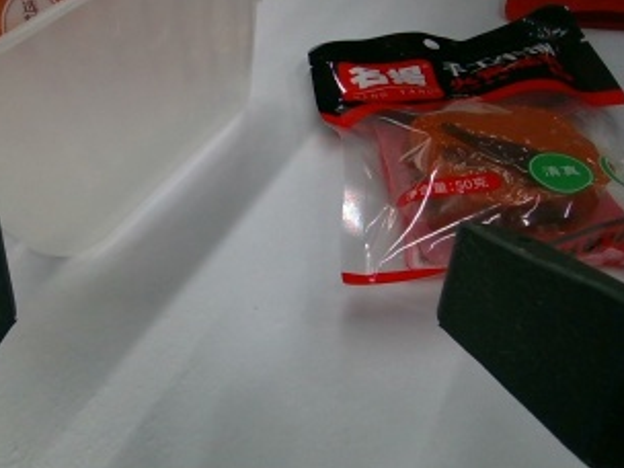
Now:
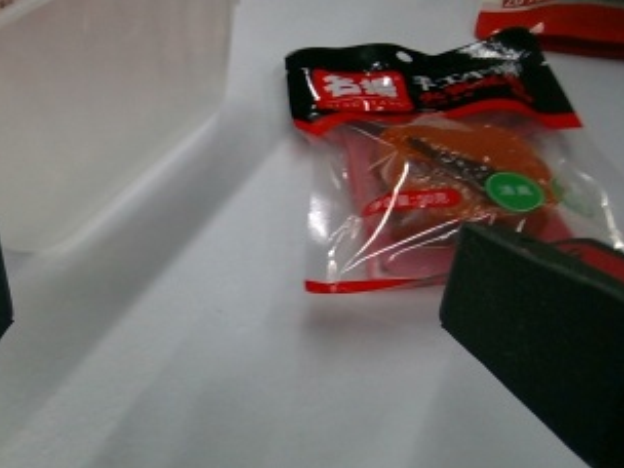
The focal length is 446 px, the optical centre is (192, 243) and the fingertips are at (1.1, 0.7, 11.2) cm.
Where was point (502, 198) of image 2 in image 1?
[547, 180]
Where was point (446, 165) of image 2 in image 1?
[484, 149]
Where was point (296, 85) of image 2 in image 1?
[321, 79]
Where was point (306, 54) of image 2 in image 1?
[330, 48]
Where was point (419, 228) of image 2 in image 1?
[459, 215]
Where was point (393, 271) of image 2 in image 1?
[432, 260]
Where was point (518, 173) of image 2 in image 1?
[562, 153]
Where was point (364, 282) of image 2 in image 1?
[403, 272]
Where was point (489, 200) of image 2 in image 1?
[533, 182]
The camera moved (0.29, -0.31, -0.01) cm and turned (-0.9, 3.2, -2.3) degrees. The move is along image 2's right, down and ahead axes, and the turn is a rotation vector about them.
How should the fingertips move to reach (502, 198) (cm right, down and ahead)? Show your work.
Match in image 1: (547, 180)
Lens distortion: small
Corrected for the turn = (547, 180) rotated by (0.9, -3.2, 2.3) degrees = (511, 189)
Disparity in x = 511 - 502 = 9 px, too small to triangulate
Estimated depth ≈ 14.5 cm
Right of the camera = (x - centre x) × depth / focal length = (502 - 192) × 14.5 / 446 = 10.1 cm
Down from the camera = (y - centre y) × depth / focal length = (198 - 243) × 14.5 / 446 = -1.5 cm
Offset = (right, down, depth) - fingertips = (10.1, -1.5, 14.5) - (1.1, 0.7, 11.2) = (9.0, -2.2, 3.3) cm
If I closed now, would that point be between the fingertips? no
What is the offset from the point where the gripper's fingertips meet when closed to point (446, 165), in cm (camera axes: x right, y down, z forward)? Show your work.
Match in image 1: (484, 149)
Lens distortion: small
Corrected for the turn = (484, 149) rotated by (0.9, -3.2, 2.3) degrees = (454, 156)
Disparity in y = 156 - 165 = -9 px, too small to triangulate
Estimated depth ≈ 15.8 cm
Right of the camera = (x - centre x) × depth / focal length = (446 - 192) × 15.8 / 446 = 9.0 cm
Down from the camera = (y - centre y) × depth / focal length = (165 - 243) × 15.8 / 446 = -2.8 cm
Offset = (right, down, depth) - fingertips = (9.0, -2.8, 15.8) - (1.1, 0.7, 11.2) = (7.9, -3.5, 4.6) cm
If I closed now, would that point be between the fingertips? no
